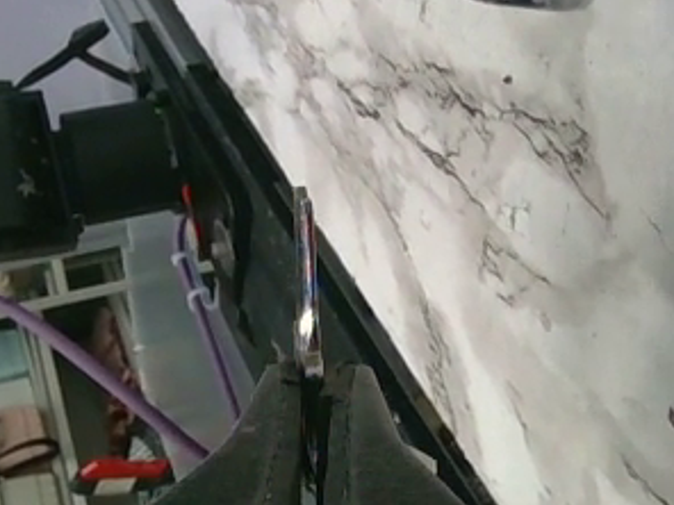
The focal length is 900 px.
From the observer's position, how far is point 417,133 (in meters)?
0.24

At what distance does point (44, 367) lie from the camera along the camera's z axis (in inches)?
105.14

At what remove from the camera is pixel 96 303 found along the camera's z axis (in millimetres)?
2956

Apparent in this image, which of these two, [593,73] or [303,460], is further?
[593,73]

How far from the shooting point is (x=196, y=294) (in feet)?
1.86

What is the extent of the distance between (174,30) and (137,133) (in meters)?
0.06

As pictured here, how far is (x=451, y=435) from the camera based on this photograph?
0.26m

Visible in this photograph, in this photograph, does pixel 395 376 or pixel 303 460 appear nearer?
pixel 303 460

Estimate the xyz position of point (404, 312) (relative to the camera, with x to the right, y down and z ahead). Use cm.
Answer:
(2.1, 1.9, 27.5)

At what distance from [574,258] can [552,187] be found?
0.050 ft

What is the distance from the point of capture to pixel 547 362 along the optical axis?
20.2cm

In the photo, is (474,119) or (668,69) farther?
(474,119)

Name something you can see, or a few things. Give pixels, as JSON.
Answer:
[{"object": "key", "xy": [308, 280]}]

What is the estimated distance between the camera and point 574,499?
204 millimetres

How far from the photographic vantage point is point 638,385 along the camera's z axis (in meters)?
0.17

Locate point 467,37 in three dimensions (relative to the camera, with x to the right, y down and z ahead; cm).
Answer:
(3.0, -4.9, 20.3)

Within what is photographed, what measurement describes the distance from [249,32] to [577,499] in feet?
0.76

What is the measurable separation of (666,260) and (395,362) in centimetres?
14.5
